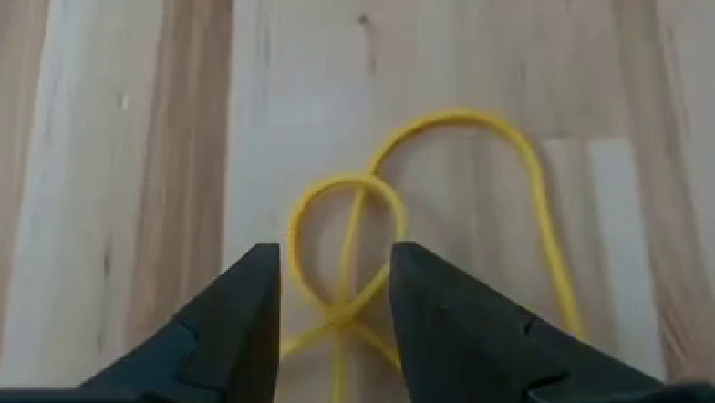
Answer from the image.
How much distance separates the camera from the point at 219,137?
Answer:
The point at 219,137 sits about 126 millimeters away.
please estimate depth for the point at 642,161
Answer:
The camera is 133 millimeters from the point at 642,161.
how far is the point at 340,340 from the point at 219,137 in real life
Answer:
It comes to 49 millimeters.
